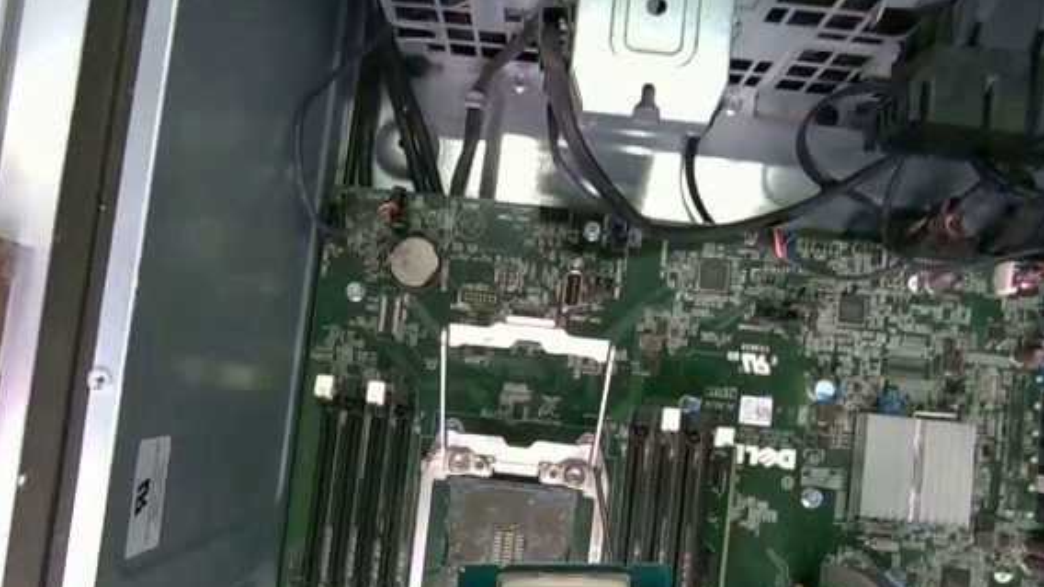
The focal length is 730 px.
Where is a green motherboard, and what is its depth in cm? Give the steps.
Pixel: (543, 387)
Edges: (295, 454), (1029, 514)
Size in the image = sqrt((1029 - 295)^2 + (514 - 454)^2) = 736 px
Physical size: about 30.0 cm
Depth = focal length * physical size / size in the image = 730 * 30.0 / 736 = 29.8 cm
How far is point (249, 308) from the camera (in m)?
0.240
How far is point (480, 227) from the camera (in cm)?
30.4
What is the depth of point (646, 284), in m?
0.302
